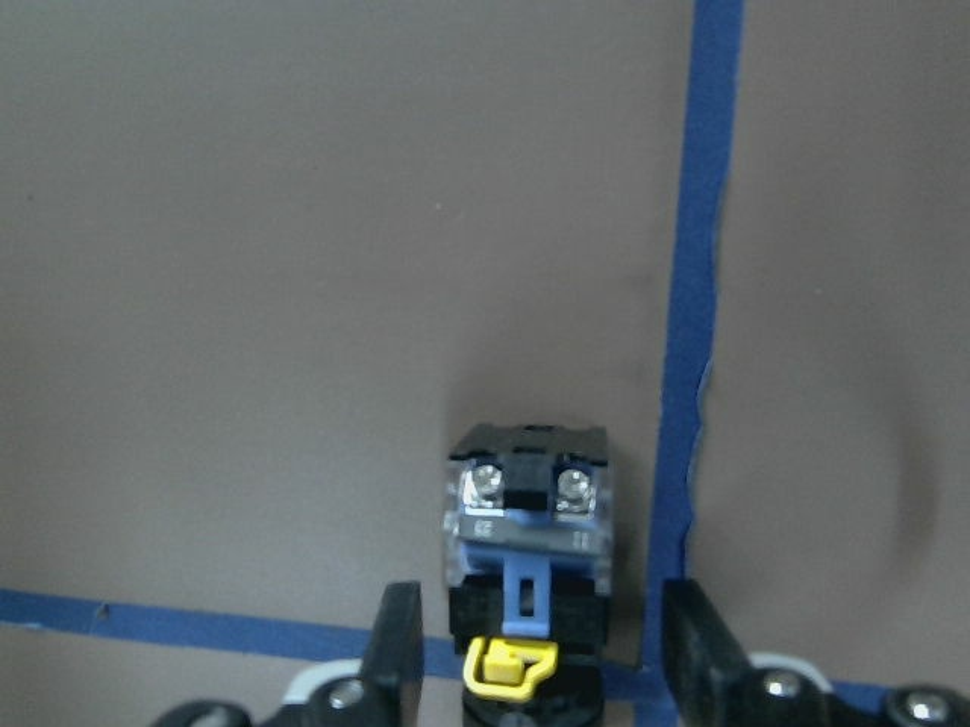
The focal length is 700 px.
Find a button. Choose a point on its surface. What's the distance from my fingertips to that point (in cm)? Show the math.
Where the fingertips would meet: at (540, 619), depth: about 16.0 cm
Button: at (531, 530), depth: about 12.5 cm
Ahead = object depth - fingertip depth = 12.5 - 16.0 = -3.5 cm
Right of the fingertips: about -0.4 cm
Down from the fingertips: about -2.8 cm
Straight-line distance = sqrt(ahead^2 + right^2 + down^2) = sqrt((-3.5)^2 + (-0.4)^2 + (-2.8)^2) = 4.5 cm
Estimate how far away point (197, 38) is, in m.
0.160
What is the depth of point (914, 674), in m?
0.151
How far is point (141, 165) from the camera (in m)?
0.166
